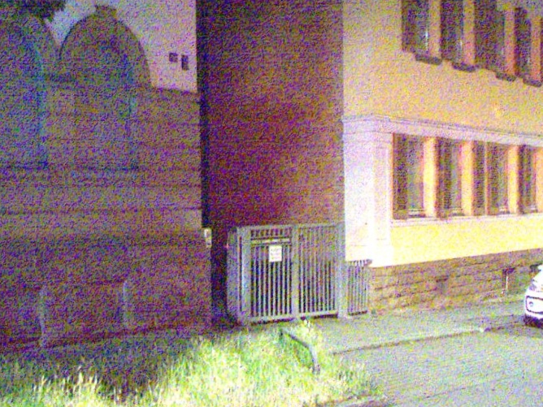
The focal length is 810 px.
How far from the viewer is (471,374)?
992 cm

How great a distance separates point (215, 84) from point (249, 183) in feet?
7.25

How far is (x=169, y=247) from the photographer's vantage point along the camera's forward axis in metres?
11.0

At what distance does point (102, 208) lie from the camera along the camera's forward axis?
10056mm

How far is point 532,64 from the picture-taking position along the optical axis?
21730 millimetres

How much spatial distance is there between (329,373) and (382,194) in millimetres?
7855

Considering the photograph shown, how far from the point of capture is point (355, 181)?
51.8 ft

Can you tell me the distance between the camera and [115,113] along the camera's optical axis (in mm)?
10507

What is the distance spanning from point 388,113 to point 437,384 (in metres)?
7.46

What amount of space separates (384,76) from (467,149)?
391cm

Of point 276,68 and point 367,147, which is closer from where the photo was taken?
point 367,147

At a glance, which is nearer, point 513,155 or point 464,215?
point 464,215

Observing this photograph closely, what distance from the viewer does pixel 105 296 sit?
400 inches

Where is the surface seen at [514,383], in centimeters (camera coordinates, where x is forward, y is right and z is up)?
(932, 248, -184)

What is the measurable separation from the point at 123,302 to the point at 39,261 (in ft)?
5.18

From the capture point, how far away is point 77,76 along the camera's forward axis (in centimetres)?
972

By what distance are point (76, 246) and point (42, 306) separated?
829 mm

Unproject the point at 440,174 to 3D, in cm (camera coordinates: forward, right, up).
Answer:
(1743, 322, 54)

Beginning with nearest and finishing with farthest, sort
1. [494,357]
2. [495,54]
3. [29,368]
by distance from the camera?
1. [29,368]
2. [494,357]
3. [495,54]

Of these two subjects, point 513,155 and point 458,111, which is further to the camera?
point 513,155

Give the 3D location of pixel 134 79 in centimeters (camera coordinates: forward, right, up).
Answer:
(1067, -181, 159)

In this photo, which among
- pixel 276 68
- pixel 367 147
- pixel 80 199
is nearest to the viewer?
pixel 80 199

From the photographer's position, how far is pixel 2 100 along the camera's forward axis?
9050mm
